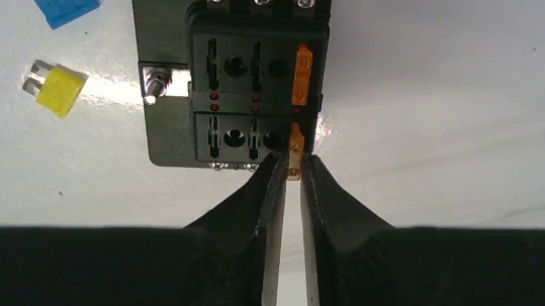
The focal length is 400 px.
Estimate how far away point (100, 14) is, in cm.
14.4
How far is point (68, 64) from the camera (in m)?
0.153
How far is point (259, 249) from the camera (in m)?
0.073
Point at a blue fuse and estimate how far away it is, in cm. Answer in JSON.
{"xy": [65, 1], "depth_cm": 13.8}
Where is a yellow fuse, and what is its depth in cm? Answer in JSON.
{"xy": [56, 86], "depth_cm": 15.5}
